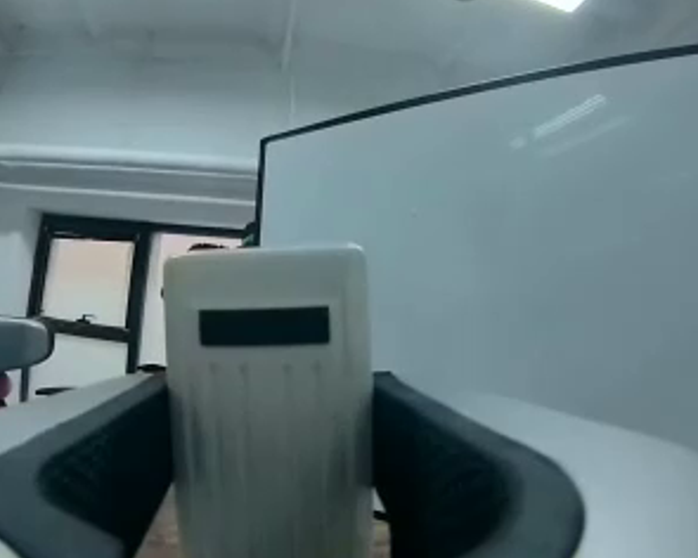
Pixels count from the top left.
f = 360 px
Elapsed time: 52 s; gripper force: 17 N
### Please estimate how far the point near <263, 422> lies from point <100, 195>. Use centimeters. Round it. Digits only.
270

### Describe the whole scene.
Two dark gripper fingers are on either side of an upright, pale object with a dark rectangle near its top. Behind it are a large whiteboard with a dark frame and a dark-framed window. Pale pipes run along the wall, and a light is on overhead.

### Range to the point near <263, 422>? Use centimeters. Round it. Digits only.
8

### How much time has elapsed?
52 s

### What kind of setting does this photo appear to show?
An indoor room, like an office

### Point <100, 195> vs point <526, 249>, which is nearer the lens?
point <526, 249>

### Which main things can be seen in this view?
Gripper fingers, a pale block-like object, a whiteboard, a window, pipes, a ceiling light

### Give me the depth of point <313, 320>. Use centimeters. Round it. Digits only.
8

